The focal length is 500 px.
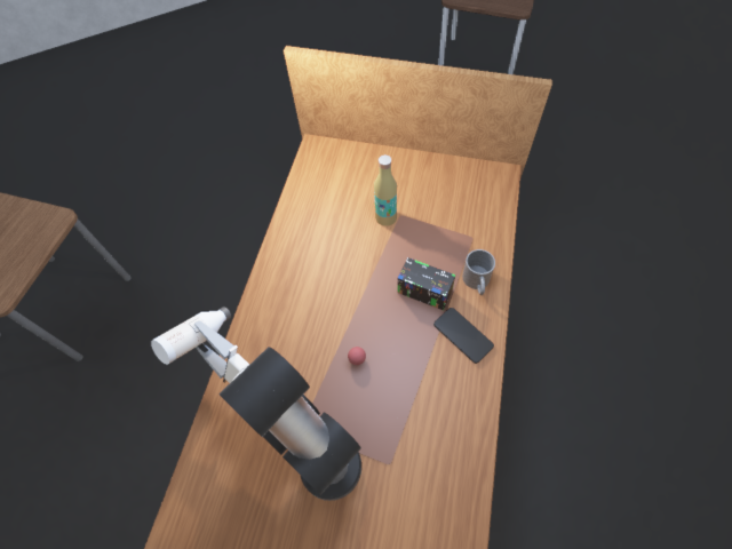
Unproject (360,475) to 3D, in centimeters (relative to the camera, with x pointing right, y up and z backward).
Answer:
(-1.0, -42.4, -106.2)

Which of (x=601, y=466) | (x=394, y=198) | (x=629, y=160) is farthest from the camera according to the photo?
(x=629, y=160)

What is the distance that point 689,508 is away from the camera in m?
1.685

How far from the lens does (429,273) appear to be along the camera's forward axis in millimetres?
1214

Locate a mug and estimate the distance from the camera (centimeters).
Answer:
(480,265), 130.1 centimeters

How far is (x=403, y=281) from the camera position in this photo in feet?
3.989

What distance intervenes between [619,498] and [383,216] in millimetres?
1313

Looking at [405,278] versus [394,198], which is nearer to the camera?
[405,278]

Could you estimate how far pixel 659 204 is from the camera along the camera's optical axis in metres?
2.332

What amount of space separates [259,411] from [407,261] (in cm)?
58.3

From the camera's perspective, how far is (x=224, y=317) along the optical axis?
1125 mm

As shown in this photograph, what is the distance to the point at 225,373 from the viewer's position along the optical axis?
105.4 centimetres

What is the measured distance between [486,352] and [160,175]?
2.011 metres

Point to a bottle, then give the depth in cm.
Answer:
(386, 193), 126.6 cm

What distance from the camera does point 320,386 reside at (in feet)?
3.831

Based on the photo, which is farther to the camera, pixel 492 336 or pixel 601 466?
pixel 601 466

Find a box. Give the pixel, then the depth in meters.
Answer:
(426, 284), 1.200 meters

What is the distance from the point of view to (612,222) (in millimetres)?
2292

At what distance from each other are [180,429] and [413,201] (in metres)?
1.245

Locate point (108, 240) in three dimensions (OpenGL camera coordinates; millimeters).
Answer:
(-1178, 154, -2367)

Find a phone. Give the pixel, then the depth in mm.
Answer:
(463, 335), 1203 mm
